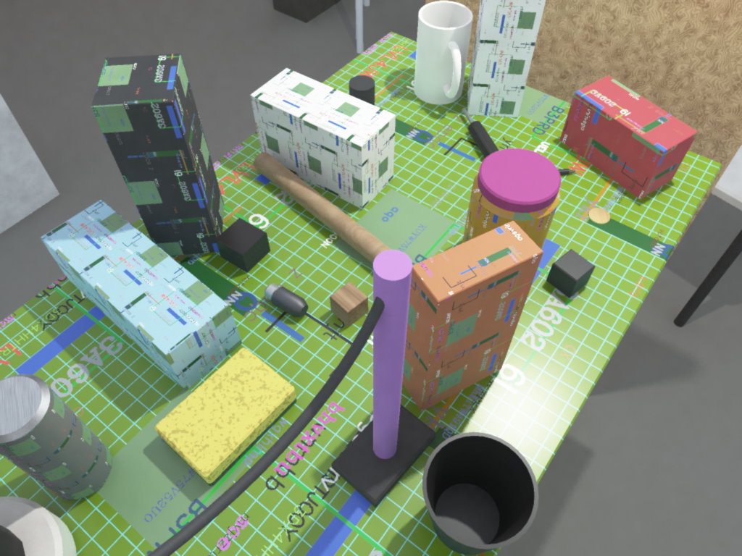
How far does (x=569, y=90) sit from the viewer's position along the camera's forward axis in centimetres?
95.7

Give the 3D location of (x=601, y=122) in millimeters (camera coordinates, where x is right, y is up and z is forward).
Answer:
(279, 189, 715)

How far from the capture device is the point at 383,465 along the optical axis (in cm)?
50.7

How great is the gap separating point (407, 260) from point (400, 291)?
1.7 cm

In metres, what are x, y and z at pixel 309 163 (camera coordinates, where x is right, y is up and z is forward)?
(-0.074, 0.138, 0.712)

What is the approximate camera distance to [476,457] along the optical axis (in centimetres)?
47.8

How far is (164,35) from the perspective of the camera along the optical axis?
252.9 cm

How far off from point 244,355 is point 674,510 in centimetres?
120.8

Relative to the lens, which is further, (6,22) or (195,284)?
(6,22)

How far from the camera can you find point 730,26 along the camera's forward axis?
0.758 m

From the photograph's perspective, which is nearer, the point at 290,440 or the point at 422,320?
the point at 290,440

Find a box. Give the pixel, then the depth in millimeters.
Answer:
[145,292], 551 millimeters

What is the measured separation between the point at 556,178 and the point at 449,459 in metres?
0.281

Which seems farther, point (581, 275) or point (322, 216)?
point (322, 216)

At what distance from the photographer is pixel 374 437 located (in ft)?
1.592

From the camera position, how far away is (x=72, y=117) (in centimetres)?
219.3

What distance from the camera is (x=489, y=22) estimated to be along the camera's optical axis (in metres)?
0.711

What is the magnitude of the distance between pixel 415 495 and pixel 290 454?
0.116m
